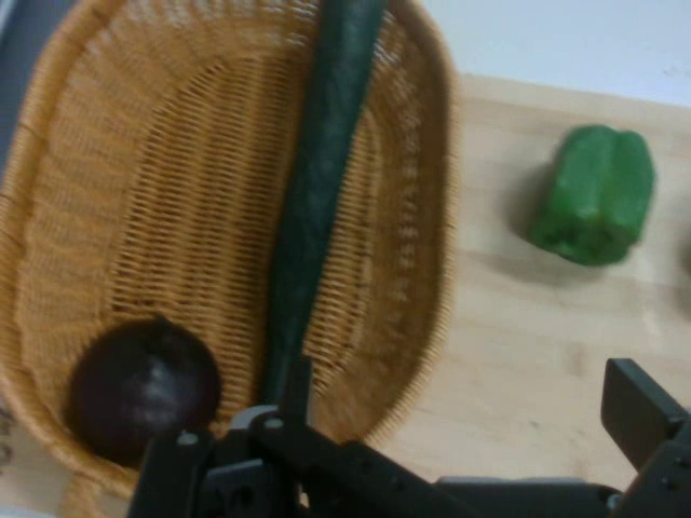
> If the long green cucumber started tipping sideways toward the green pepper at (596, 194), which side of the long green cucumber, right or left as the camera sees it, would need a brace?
Right.
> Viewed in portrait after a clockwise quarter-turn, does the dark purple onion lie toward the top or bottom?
Top.
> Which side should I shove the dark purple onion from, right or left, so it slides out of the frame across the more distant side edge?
Left.
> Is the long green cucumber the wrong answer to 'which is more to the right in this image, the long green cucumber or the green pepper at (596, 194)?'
Yes.
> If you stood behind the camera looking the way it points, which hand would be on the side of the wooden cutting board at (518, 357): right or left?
Right.
